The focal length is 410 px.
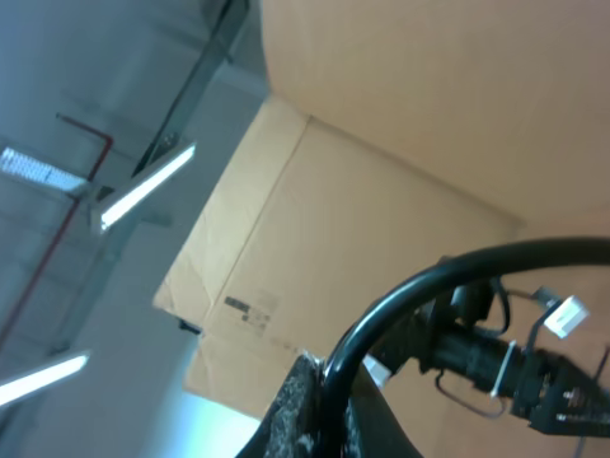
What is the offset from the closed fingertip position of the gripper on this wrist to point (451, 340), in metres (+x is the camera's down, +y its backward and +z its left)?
(0.087, -0.344, -0.153)

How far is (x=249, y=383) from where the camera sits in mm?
1057

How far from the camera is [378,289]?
3.589ft

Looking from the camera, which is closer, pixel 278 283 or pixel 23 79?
pixel 278 283

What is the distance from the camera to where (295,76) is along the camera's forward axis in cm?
90.2

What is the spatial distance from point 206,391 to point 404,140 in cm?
78.1

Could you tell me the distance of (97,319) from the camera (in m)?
3.201

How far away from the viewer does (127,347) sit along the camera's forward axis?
3160mm

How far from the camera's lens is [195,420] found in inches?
120.12

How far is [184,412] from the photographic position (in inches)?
120.64

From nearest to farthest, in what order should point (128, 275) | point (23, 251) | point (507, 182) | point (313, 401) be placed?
point (313, 401), point (507, 182), point (23, 251), point (128, 275)

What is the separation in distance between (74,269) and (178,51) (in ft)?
6.268

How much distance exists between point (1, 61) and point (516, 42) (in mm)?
2588

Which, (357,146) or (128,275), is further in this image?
(128,275)

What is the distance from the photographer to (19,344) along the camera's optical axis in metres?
2.820

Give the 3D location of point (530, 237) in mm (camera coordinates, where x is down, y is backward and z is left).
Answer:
(22, -1041, -598)

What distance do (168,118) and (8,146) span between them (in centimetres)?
160.9

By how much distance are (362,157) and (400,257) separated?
30.2 cm

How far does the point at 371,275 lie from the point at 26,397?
2946 millimetres

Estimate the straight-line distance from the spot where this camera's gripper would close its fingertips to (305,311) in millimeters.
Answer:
1007

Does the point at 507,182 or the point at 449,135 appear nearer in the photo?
the point at 449,135

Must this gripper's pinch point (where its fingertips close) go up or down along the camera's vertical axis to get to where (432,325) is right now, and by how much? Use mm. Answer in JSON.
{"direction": "down", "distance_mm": 71}

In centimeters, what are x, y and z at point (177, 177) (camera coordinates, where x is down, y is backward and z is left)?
(-41.9, -345.2, 102.8)

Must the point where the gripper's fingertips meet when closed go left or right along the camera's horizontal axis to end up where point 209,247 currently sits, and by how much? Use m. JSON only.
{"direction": "left", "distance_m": 0.259}

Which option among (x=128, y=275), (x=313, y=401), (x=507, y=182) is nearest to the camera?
(x=313, y=401)

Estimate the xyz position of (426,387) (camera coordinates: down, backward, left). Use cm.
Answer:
(41.6, -105.7, -32.0)

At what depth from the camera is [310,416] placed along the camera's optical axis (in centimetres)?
6.7
